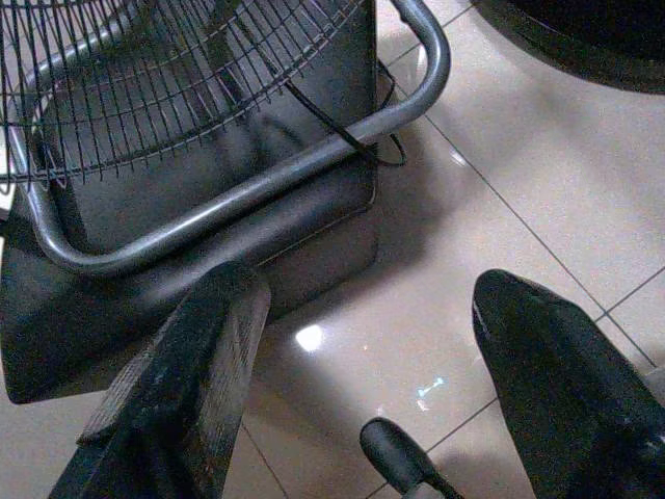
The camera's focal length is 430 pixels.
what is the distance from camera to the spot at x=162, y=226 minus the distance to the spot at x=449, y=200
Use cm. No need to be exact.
-35 centimeters

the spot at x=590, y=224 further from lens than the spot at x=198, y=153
yep

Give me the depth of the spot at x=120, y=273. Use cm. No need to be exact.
35 centimeters

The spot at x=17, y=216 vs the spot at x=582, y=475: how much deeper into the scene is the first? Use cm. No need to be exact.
32 centimeters

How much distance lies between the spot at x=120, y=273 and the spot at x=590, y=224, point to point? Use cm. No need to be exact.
68 centimeters

